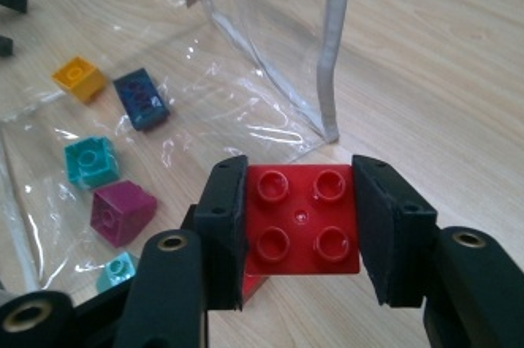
Getting the red four-stud brick at (301, 222) to the orange brick at (78, 78) means moving it which way on screen, right or left?
Answer: left
Look at the dark blue brick at (141, 100). Is the red four-stud brick at (301, 222) farther from the camera than that, or closer?
Answer: closer
Imagine the robot picked up the teal brick at (91, 162) and placed it at the red four-stud brick at (301, 222). Would it have moved the object closer to the camera or farther from the camera?
Answer: closer
If the fingers spread to 50 mm, is the dark blue brick at (141, 100) narrow enough for them?
Answer: yes
Which direction, right or left, gets the teal brick at (91, 162) over to the red four-stud brick at (301, 222)?
Answer: right
